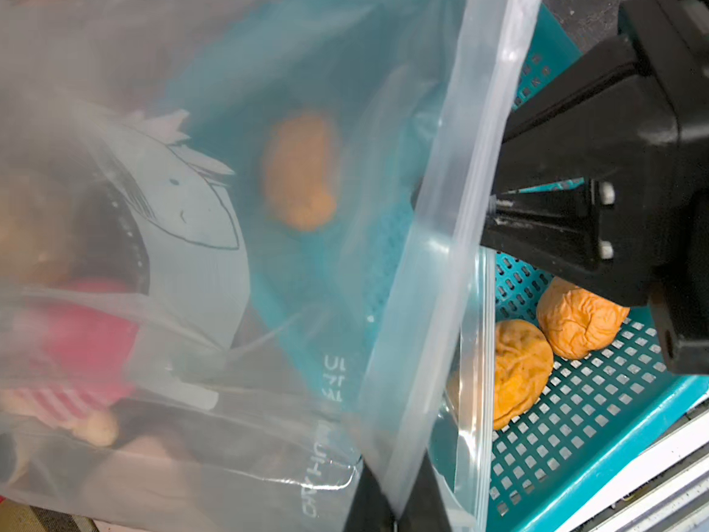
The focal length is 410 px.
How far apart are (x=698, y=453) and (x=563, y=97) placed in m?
0.390

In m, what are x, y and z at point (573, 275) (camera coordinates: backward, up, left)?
(-0.127, -0.003, -0.072)

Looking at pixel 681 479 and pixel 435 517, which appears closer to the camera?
pixel 435 517

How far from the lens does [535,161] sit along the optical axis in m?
0.105

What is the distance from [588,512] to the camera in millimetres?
343

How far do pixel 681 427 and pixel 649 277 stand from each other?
1.049ft

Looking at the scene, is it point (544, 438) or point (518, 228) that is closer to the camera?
point (518, 228)

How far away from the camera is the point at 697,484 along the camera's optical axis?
1.098 ft

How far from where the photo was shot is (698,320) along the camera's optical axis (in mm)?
103

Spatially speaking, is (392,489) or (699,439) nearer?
(392,489)

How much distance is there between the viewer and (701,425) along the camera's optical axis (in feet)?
1.102

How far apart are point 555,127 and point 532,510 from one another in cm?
23.1

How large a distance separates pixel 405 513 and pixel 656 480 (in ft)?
1.288

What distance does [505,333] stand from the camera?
30.9 centimetres

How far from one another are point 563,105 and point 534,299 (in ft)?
0.902

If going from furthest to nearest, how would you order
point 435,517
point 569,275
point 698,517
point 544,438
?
point 698,517, point 544,438, point 569,275, point 435,517

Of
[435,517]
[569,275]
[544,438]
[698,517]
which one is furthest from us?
[698,517]

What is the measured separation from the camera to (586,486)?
0.241 m

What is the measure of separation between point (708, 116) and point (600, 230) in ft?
0.126

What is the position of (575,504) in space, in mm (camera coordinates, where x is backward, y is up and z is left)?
(-241, -133, -133)

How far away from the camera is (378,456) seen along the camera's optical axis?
0.080 m

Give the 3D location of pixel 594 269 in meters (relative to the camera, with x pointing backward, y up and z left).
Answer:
(-0.121, -0.001, -0.076)

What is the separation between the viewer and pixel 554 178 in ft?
0.346
